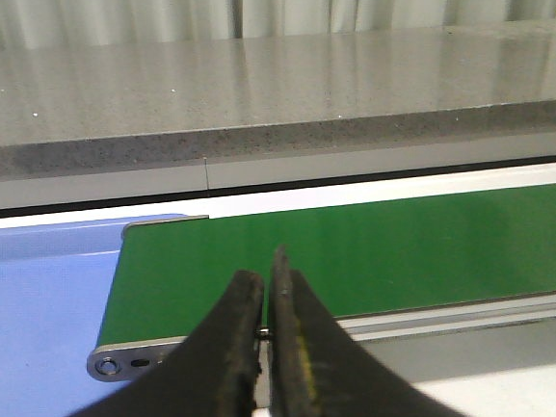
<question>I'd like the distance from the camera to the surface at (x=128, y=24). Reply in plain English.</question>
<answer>Looks like 1.082 metres.</answer>
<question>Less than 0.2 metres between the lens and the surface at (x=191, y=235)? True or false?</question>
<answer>false</answer>
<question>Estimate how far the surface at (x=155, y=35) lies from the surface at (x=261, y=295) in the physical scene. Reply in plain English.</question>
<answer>Just about 1.117 metres.</answer>
